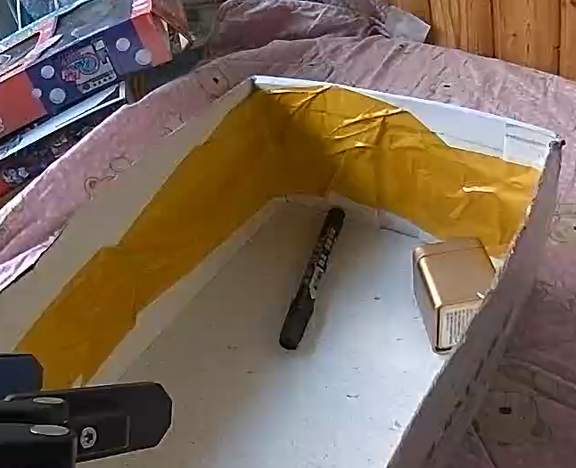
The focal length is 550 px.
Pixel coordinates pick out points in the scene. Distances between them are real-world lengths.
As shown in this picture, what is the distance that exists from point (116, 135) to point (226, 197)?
0.194 m

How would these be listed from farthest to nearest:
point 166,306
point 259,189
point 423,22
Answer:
point 423,22 > point 259,189 > point 166,306

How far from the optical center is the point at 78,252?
31.0 cm

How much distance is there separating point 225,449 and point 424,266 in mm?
163

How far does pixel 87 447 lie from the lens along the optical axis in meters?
0.116

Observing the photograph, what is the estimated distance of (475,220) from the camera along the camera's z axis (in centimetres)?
36.3

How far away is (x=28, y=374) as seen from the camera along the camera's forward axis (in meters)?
0.181

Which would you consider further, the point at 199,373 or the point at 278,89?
the point at 278,89

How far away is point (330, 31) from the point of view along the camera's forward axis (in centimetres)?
73.8

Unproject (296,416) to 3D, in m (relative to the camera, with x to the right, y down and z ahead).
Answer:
(0.006, 0.107, 0.311)

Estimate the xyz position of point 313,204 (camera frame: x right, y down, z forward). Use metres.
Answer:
(0.021, -0.024, 0.451)

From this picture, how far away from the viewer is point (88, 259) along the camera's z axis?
1.049ft

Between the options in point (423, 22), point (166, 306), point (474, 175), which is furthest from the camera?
point (423, 22)

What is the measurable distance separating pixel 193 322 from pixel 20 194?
26.3 cm

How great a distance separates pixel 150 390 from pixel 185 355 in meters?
0.225

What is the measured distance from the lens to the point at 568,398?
0.290m

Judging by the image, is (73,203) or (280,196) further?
(73,203)

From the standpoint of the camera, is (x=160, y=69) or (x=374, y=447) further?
(x=160, y=69)

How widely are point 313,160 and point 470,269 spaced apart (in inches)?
6.14

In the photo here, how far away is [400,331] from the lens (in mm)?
349

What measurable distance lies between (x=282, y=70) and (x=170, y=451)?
19.77 inches

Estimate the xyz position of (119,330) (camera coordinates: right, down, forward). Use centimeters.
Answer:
(-11.3, 6.2, 35.0)

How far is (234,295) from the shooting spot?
397 mm
